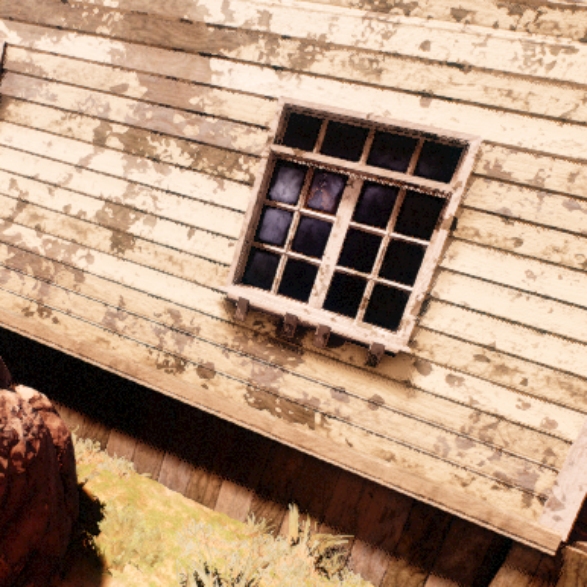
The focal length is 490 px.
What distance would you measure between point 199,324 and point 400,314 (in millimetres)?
1557

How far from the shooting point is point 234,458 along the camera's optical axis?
4028 millimetres

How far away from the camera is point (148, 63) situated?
387cm

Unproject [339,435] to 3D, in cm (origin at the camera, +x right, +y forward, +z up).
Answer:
(33, 375, -109)

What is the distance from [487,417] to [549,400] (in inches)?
15.3

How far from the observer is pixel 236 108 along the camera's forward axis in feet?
12.3

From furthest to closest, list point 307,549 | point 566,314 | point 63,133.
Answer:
1. point 63,133
2. point 307,549
3. point 566,314

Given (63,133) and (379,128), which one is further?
(63,133)

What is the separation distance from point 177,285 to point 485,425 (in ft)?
8.20

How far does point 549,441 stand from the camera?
11.5ft

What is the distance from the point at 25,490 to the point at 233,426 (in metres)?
1.88

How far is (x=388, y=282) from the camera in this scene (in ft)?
12.1

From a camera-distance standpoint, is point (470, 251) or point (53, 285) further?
point (53, 285)

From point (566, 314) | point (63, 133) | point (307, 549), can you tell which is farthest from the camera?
point (63, 133)

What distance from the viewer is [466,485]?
360 centimetres

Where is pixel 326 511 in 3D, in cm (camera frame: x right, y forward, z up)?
(24, 391, -175)

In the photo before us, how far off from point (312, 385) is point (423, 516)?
1.27 meters

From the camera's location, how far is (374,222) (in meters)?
13.3

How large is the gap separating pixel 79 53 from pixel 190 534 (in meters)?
4.02

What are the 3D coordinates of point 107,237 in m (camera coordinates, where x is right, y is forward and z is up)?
(-1.61, 4.02, 0.48)

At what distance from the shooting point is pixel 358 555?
388 cm

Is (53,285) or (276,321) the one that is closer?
(276,321)

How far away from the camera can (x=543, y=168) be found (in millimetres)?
3434
